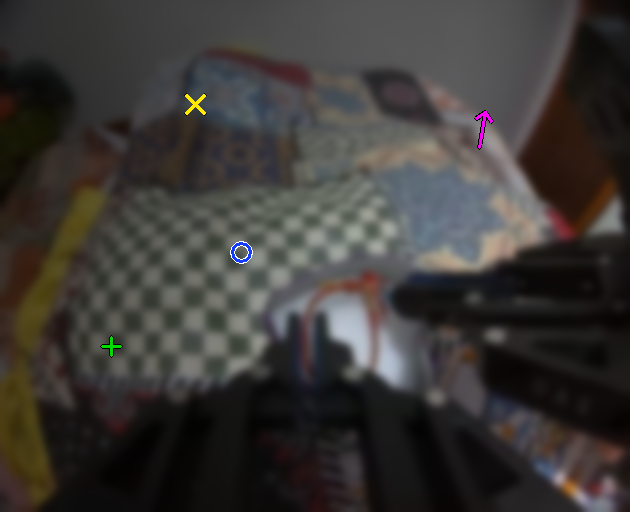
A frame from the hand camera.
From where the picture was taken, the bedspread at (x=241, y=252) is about 18.0 cm away.
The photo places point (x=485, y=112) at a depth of 132.3 cm.
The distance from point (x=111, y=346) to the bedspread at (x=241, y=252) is 11.5 cm.
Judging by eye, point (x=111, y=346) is 12.8 cm from the camera.
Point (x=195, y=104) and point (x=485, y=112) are 184.1 cm apart.
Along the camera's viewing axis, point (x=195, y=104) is 28.1 cm out.
